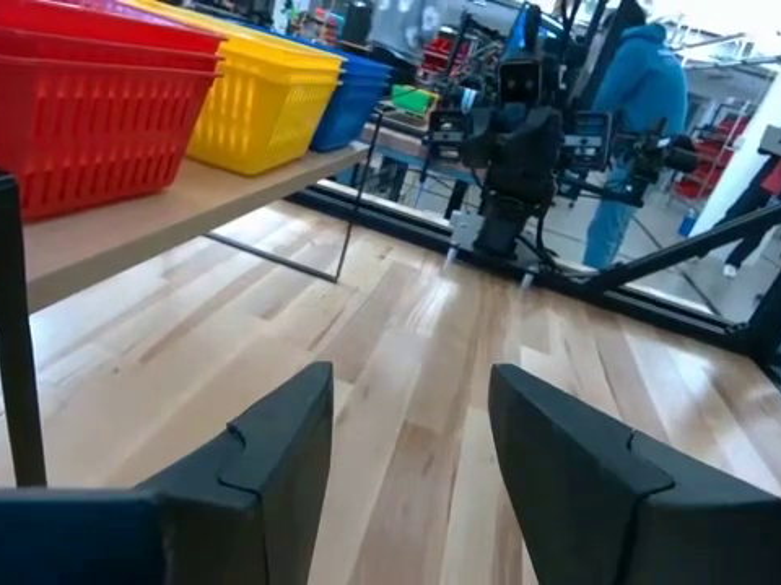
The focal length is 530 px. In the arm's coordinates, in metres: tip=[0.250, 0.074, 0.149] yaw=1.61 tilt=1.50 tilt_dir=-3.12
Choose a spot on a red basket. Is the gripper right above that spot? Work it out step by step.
Red basket: at (78, 124)
Spot straight below the gripper: below the picture
Offset right in the picture ~ -0.116 m
Offset up in the picture ~ 0.093 m
Picture right, in the arm's axes = (cos(yaw), sin(yaw)) = (cos(1.61), sin(1.61)) = (-0.039, 0.999)
Picture up, in the arm's axes = (-sin(yaw), cos(yaw)) = (-0.999, -0.039)
Move = offset right * picture right + offset up * picture up = -0.116 * (-0.039, 0.999) + 0.093 * (-0.999, -0.039) = (-0.088, -0.120) m
New position = tip + move = (0.250, 0.074) + (-0.088, -0.120) = (0.162, -0.046) m
Distance to move = sqrt((-0.088)**2 + (-0.120)**2) = 0.149 m
Lined up (within 0.02 m)? 0.149 >= 0.02, so no
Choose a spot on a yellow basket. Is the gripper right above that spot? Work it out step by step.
Yellow basket: at (269, 96)
Spot straight below the gripper: below the picture
Offset right in the picture ~ -0.073 m
Offset up in the picture ~ 0.202 m
Picture right, in the arm's axes = (cos(yaw), sin(yaw)) = (cos(1.61), sin(1.61)) = (-0.039, 0.999)
Picture up, in the arm's axes = (-sin(yaw), cos(yaw)) = (-0.999, -0.039)
Move = offset right * picture right + offset up * picture up = -0.073 * (-0.039, 0.999) + 0.202 * (-0.999, -0.039) = (-0.199, -0.081) m
New position = tip + move = (0.250, 0.074) + (-0.199, -0.081) = (0.051, -0.007) m
Distance to move = sqrt((-0.199)**2 + (-0.081)**2) = 0.215 m
Lined up (within 0.02 m)? 0.215 >= 0.02, so no
